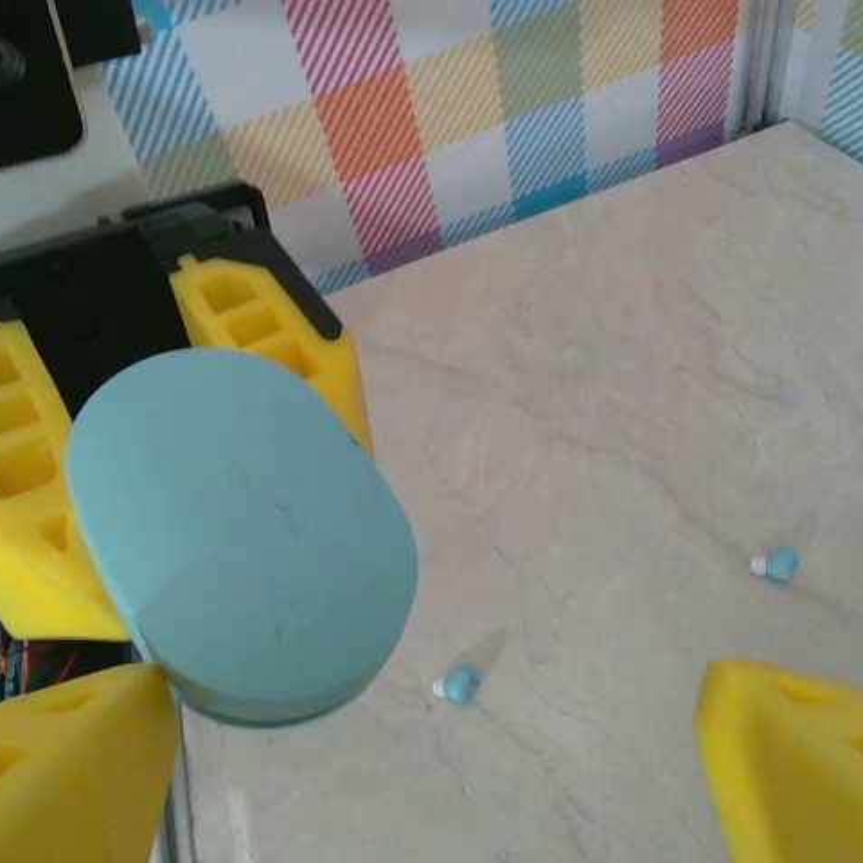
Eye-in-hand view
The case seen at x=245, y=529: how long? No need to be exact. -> 59 millimetres
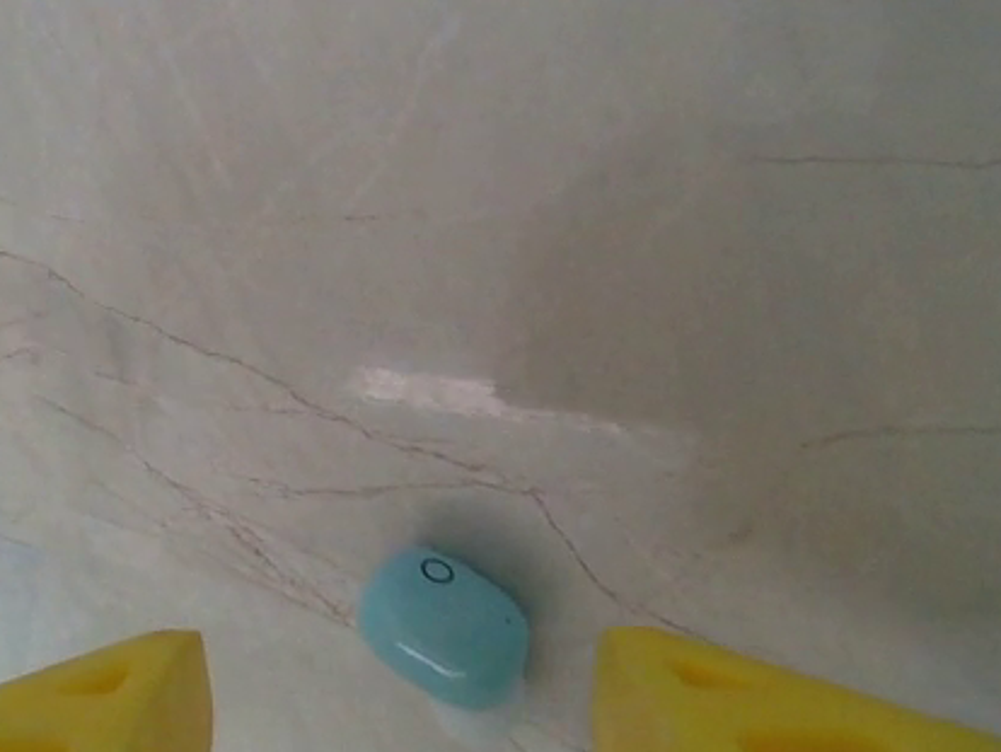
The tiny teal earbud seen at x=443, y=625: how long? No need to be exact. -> 22 millimetres
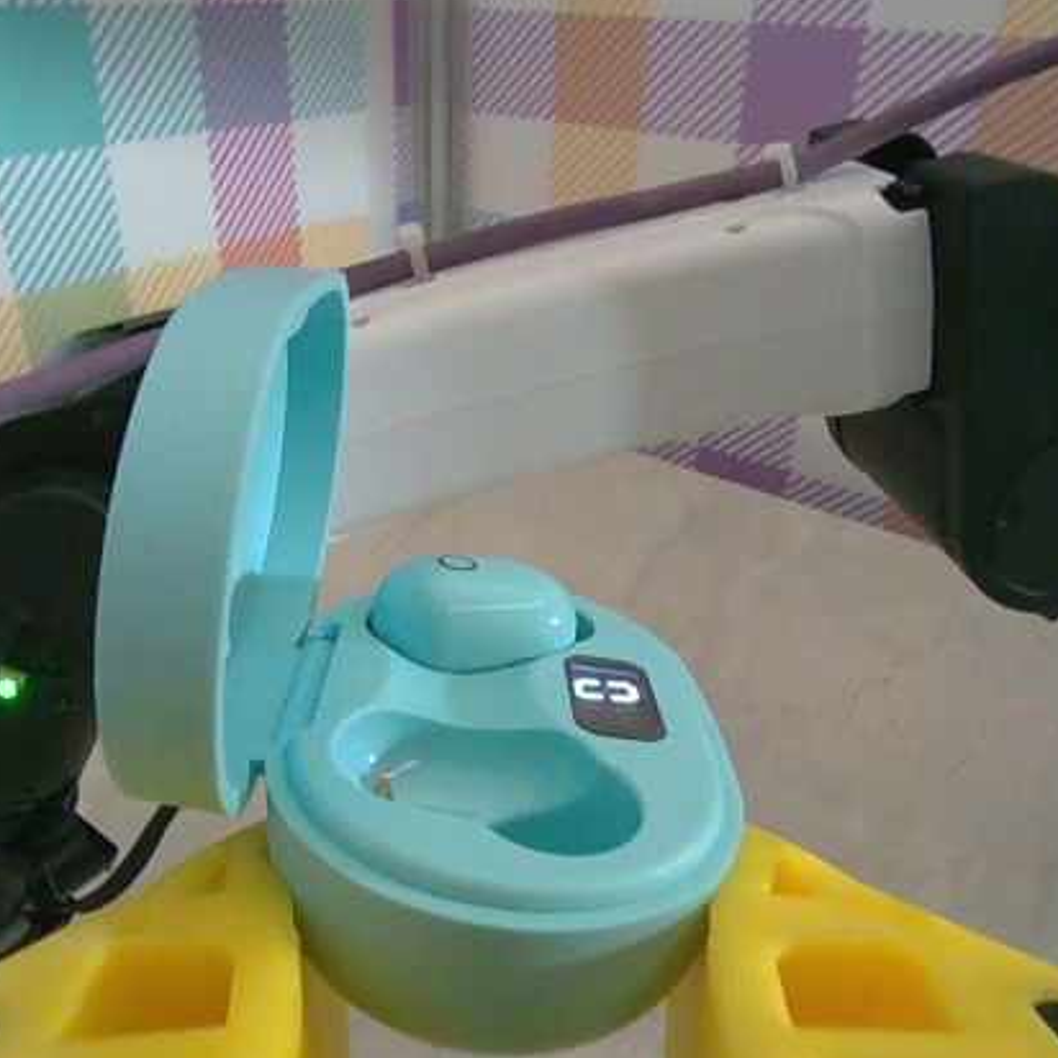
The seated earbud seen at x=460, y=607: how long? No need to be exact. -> 21 millimetres
